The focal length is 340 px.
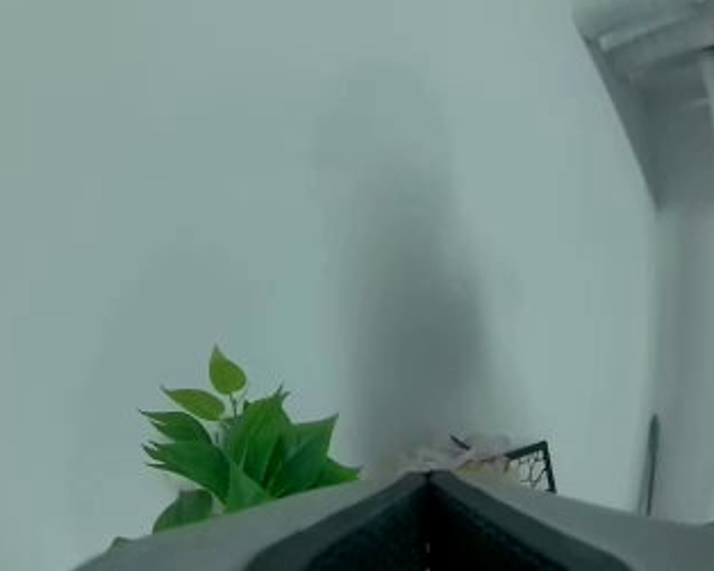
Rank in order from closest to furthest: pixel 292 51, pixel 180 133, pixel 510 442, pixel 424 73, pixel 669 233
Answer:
pixel 180 133, pixel 292 51, pixel 424 73, pixel 510 442, pixel 669 233

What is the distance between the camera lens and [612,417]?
0.719 meters

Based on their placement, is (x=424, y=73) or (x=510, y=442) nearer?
(x=424, y=73)

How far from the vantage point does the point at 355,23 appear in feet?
1.422

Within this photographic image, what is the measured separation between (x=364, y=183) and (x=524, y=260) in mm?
327

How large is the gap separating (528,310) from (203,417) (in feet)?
1.738

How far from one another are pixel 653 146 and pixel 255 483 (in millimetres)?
1513

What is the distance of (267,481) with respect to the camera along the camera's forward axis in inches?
9.84

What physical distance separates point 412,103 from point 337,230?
0.233m

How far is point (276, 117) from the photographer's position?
1.265 feet

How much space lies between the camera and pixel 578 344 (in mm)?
638

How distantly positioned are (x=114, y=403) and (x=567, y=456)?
809 mm

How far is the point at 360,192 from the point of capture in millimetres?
429

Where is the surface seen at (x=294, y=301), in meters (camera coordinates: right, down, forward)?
(-0.070, 0.017, 0.387)

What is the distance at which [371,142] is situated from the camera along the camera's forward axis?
43.8cm

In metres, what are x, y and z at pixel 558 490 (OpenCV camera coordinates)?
(0.430, 0.457, 0.594)

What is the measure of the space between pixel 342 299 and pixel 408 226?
137 millimetres

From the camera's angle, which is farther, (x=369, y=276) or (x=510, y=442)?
(x=510, y=442)

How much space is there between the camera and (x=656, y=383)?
0.872 m

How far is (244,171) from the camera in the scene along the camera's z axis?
37.0 centimetres

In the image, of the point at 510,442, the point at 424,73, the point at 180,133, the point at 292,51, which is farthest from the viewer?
the point at 510,442

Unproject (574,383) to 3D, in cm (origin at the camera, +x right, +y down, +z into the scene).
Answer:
(46.7, 21.3, 62.8)
